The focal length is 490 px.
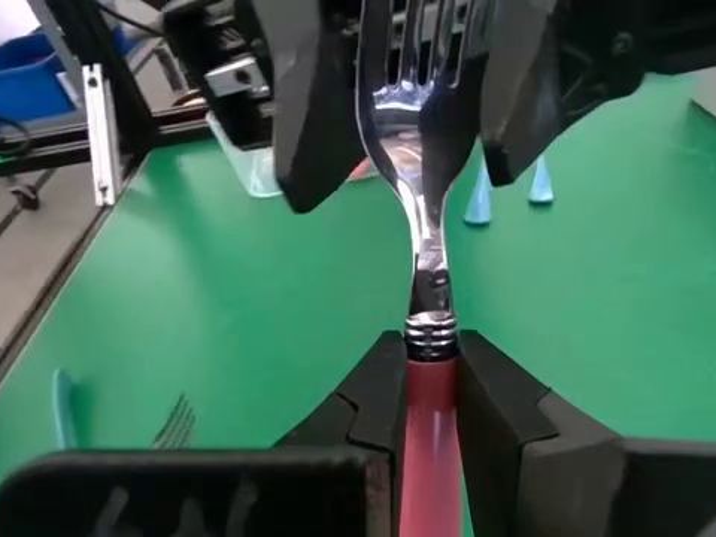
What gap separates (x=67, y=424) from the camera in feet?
1.013

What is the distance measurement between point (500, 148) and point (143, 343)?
329 mm

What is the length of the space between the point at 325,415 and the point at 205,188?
47.0 centimetres

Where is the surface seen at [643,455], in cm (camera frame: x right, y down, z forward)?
(2.3, 1.5, 3.7)

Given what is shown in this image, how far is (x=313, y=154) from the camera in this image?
0.112 metres

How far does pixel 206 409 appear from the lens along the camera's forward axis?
11.86 inches

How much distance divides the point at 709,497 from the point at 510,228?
34.7 cm

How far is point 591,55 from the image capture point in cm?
13.0

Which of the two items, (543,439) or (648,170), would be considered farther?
(648,170)

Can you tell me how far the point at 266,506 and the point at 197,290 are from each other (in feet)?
1.207

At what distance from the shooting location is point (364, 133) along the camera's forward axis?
0.107 meters

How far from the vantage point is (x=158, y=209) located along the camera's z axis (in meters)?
0.490

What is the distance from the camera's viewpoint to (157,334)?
1.174 ft

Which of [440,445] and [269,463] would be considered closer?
[269,463]

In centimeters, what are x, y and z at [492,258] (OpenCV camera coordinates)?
(9.7, -0.7, 34.7)

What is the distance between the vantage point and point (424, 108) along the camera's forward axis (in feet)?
0.344

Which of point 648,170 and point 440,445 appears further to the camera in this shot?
point 648,170

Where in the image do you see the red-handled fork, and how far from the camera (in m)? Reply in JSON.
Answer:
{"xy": [424, 284], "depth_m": 0.098}
